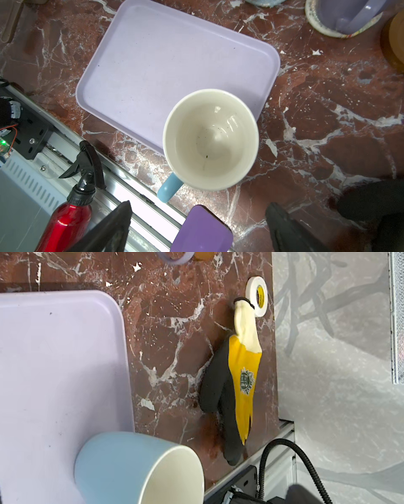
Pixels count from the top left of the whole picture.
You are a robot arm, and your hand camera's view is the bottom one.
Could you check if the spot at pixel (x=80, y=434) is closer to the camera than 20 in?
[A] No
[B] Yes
B

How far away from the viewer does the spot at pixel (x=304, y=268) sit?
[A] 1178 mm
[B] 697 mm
B

